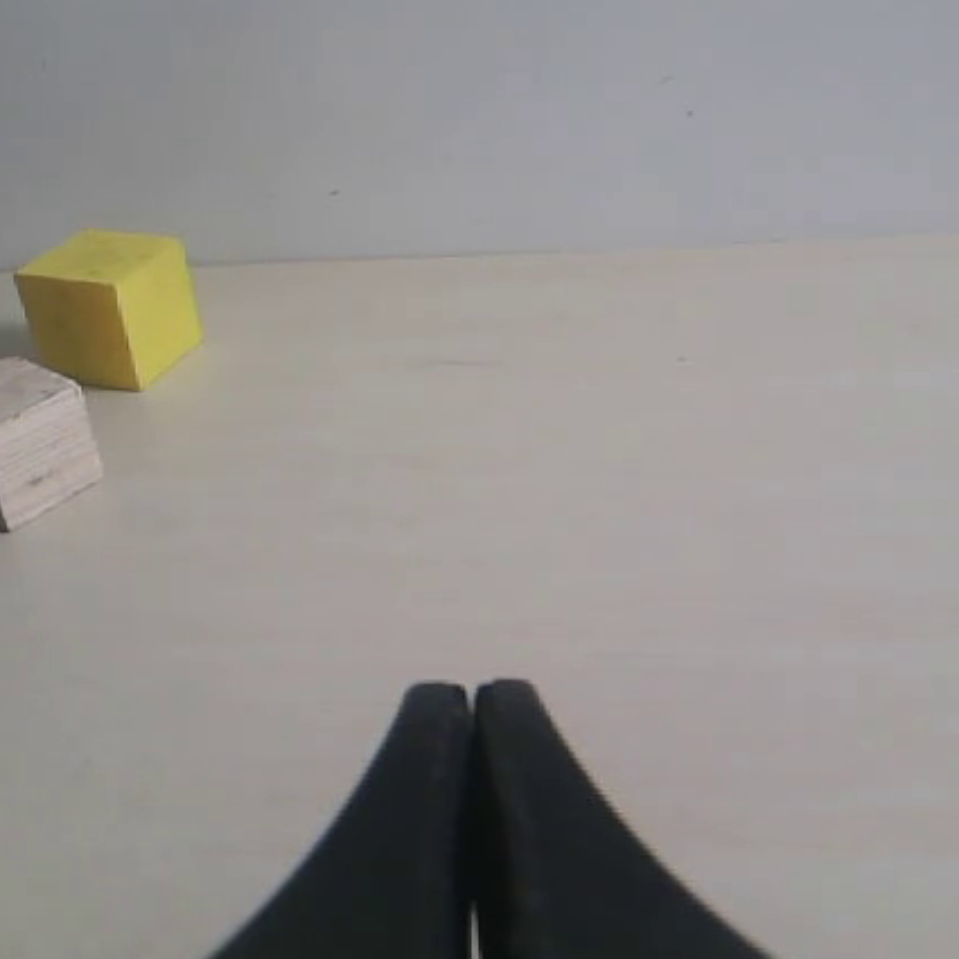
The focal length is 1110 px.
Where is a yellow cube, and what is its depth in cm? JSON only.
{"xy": [107, 301], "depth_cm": 54.4}
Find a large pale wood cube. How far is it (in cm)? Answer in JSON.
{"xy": [5, 432], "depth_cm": 45.6}
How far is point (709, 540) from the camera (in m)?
0.44
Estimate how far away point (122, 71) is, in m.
0.64
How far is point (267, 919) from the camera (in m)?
0.07
